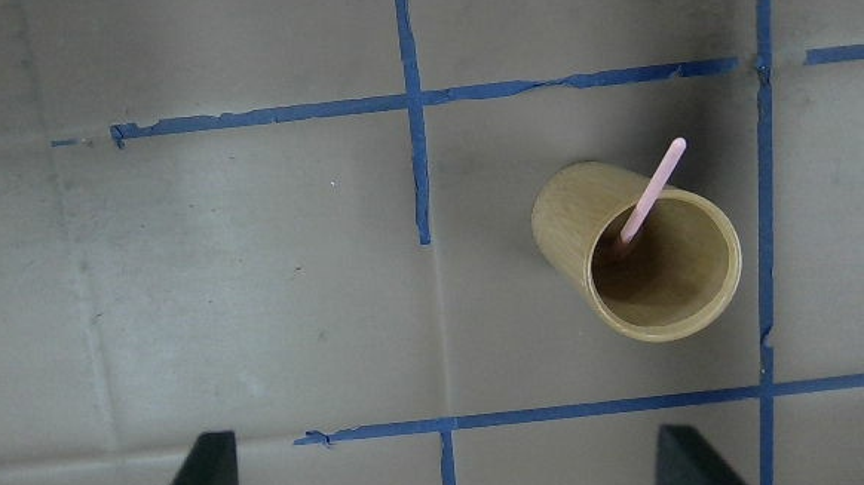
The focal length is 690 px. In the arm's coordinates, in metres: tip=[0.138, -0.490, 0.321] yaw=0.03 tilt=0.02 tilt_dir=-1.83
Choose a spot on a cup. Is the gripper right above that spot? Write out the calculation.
Cup: pixel (658, 292)
Spot straight below the gripper: (413, 227)
Error right in the image ≈ 0.144 m
Error up in the image ≈ -0.030 m
Image right, in the arm's axes = (cos(yaw), sin(yaw)) = (cos(0.03), sin(0.03)) = (1.000, 0.030)
Image up, in the arm's axes = (-sin(yaw), cos(yaw)) = (-0.030, 1.000)
Move = error right * image right + error up * image up = 0.144 * (1.000, 0.030) + (-0.030) * (-0.030, 1.000) = (0.145, -0.026) m
New position = tip + move = (0.138, -0.490) + (0.145, -0.026) = (0.283, -0.516) m
Length of the move = sqrt(0.145^2 + (-0.026)^2) = 0.147 m
Lined up (within 0.02 m)? 0.147 >= 0.02, so no
